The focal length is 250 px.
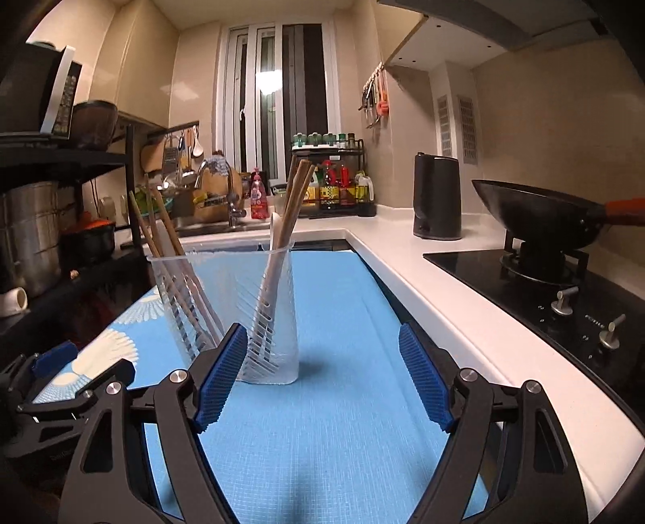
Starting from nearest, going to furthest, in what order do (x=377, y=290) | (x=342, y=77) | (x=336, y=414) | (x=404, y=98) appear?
1. (x=336, y=414)
2. (x=377, y=290)
3. (x=404, y=98)
4. (x=342, y=77)

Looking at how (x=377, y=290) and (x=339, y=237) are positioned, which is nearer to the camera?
(x=377, y=290)

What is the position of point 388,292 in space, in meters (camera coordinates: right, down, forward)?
(0.137, 0.059, 0.497)

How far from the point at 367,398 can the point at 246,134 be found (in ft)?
5.052

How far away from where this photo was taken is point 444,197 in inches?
24.00

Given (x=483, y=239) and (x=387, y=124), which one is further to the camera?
(x=387, y=124)

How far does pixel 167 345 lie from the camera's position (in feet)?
0.997

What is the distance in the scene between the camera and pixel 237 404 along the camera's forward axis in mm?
215

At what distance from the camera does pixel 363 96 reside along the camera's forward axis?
1.128 m

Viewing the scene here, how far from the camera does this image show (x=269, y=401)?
22.2 cm

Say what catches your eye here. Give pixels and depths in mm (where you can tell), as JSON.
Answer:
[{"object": "clear plastic utensil holder", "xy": [225, 315]}, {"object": "black hob", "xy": [543, 287]}, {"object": "wok", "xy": [539, 218]}, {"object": "blue patterned mat", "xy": [334, 423], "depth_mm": 193}, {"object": "black kettle", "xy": [437, 198], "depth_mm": 612}, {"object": "white spoon", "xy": [275, 242], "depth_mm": 209}]

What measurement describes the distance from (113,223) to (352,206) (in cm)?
109.8

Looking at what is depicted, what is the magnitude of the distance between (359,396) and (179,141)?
1574 mm

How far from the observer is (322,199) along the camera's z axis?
121.3 centimetres

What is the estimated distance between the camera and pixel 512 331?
0.213 meters

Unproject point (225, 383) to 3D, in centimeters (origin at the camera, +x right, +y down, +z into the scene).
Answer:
(-3.9, 4.8, 8.5)

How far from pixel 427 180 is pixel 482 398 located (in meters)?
0.655

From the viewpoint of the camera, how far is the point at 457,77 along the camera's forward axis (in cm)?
67.7
